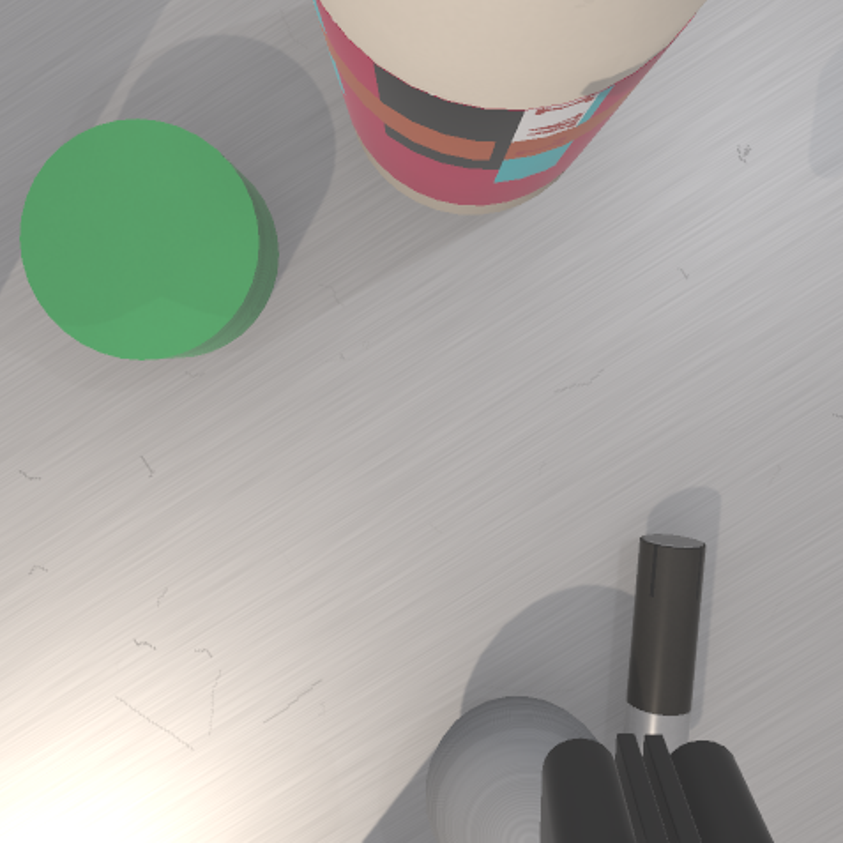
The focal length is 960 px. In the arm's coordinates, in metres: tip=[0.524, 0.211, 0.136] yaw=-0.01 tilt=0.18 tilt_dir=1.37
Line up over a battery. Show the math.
Battery: at (665, 638)
Spot straight below the gripper: (526, 570)
Gap right in the picture ≈ 0.029 m
Gap up in the picture ≈ -0.012 m
Picture right, in the arm's axes = (cos(yaw), sin(yaw)) = (cos(-0.01), sin(-0.01)) = (1.000, -0.010)
Picture up, in the arm's axes = (-sin(yaw), cos(yaw)) = (0.010, 1.000)
Move = gap right × picture right + gap up × picture up = 0.029 × (1.000, -0.010) + (-0.012) × (0.010, 1.000) = (0.029, -0.012) m
New position = tip + move = (0.524, 0.211) + (0.029, -0.012) = (0.553, 0.199) m
Distance to move = √(0.029² + (-0.012)²) = 0.031 m
Lined up before the move (within 0.02 m)? 0.031 ≥ 0.02, so no
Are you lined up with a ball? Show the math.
Ball: at (495, 771)
Spot straight below the gripper: (526, 570)
Gap right in the picture ≈ -0.009 m
Gap up in the picture ≈ -0.032 m
Picture right, in the arm's axes = (cos(yaw), sin(yaw)) = (cos(-0.01), sin(-0.01)) = (1.000, -0.010)
Picture up, in the arm's axes = (-sin(yaw), cos(yaw)) = (0.010, 1.000)
Move = gap right × picture right + gap up × picture up = -0.009 × (1.000, -0.010) + (-0.032) × (0.010, 1.000) = (-0.009, -0.032) m
New position = tip + move = (0.524, 0.211) + (-0.009, -0.032) = (0.515, 0.179) m
Distance to move = √((-0.009)² + (-0.032)²) = 0.033 m
Lined up (within 0.02 m)? 0.033 ≥ 0.02, so no
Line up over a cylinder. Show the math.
Cylinder: at (147, 243)
Spot straight below the gripper: (526, 570)
Gap right in the picture ≈ -0.078 m
Gap up in the picture ≈ 0.070 m
Picture right, in the arm's axes = (cos(yaw), sin(yaw)) = (cos(-0.01), sin(-0.01)) = (1.000, -0.010)
Picture up, in the arm's axes = (-sin(yaw), cos(yaw)) = (0.010, 1.000)
Move = gap right × picture right + gap up × picture up = -0.078 × (1.000, -0.010) + 0.070 × (0.010, 1.000) = (-0.077, 0.071) m
New position = tip + move = (0.524, 0.211) + (-0.077, 0.071) = (0.447, 0.282) m
Distance to move = √((-0.077)² + 0.071²) = 0.105 m
Lined up before the move (within 0.02 m)? 0.105 ≥ 0.02, so no
